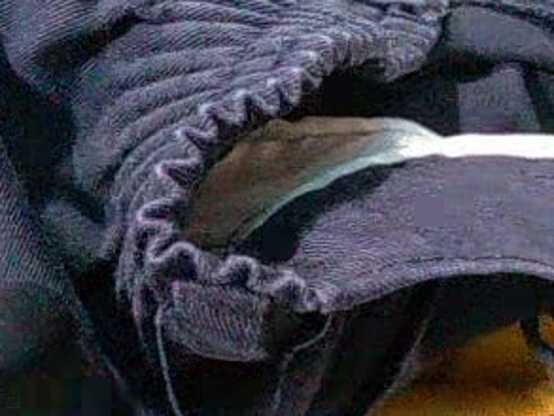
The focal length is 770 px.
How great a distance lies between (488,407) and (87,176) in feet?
0.246

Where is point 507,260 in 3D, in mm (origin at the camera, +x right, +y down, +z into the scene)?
(26, 6, 88)

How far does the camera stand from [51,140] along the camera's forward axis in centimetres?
11.8

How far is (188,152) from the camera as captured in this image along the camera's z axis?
0.098 m

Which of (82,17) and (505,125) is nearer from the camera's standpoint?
(82,17)

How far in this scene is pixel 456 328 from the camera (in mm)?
115

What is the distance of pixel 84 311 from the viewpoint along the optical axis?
0.106 m

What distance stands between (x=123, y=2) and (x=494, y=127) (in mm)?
76

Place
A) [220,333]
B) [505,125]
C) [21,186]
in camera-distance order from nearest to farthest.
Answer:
[220,333] < [21,186] < [505,125]

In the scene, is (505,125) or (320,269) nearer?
(320,269)

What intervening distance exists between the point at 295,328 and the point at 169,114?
36 millimetres

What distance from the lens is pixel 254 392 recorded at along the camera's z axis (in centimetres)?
9.8

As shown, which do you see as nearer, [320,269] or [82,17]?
[320,269]

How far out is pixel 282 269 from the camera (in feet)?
0.281

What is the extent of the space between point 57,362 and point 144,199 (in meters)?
0.022

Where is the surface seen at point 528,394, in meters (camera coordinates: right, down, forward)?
(0.042, 0.031, 0.125)

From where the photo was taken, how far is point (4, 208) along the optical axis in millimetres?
111

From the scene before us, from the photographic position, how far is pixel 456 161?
0.109 metres

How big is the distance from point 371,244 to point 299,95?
3.0cm

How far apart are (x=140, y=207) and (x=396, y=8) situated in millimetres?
86

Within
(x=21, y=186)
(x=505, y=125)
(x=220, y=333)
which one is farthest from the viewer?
(x=505, y=125)

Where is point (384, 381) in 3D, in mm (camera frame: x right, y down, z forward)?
(16, 26, 115)

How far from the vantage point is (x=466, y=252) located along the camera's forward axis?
0.290ft
